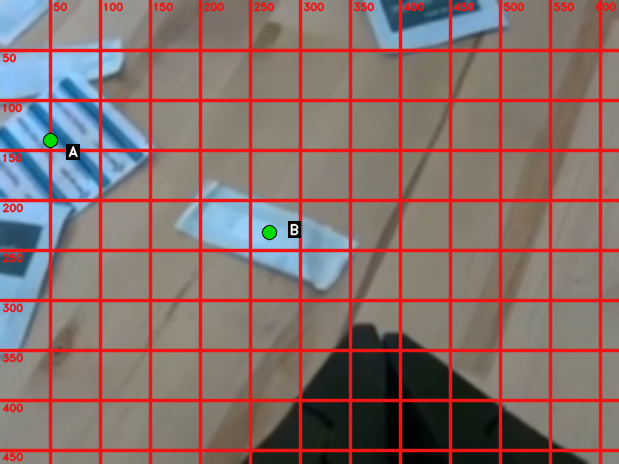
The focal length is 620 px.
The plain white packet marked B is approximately 2.2cm in width.
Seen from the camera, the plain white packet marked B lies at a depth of 21.0cm.
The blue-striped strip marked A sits 23.9cm from the camera.
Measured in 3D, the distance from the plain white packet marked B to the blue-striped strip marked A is 9.9cm.
